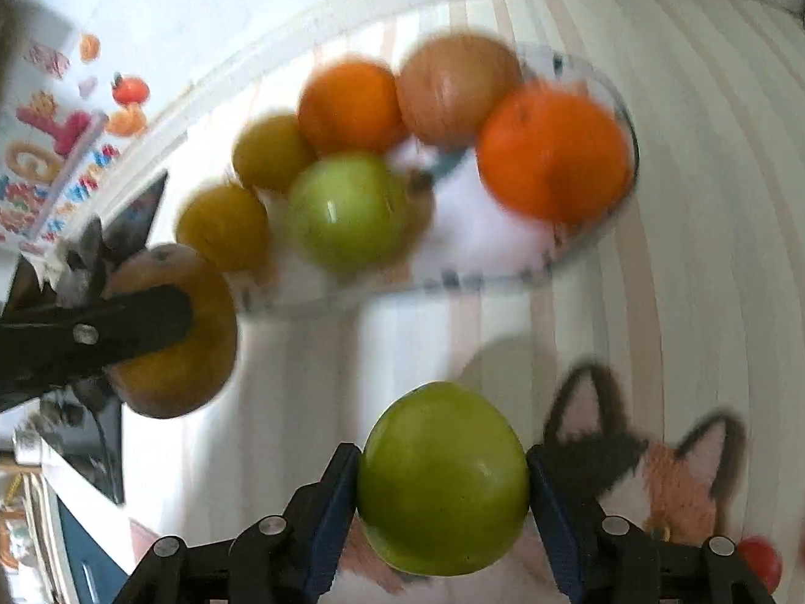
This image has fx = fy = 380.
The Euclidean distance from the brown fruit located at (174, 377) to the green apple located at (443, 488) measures 10.9 centimeters.
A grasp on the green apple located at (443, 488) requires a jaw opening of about 4.8 centimeters.
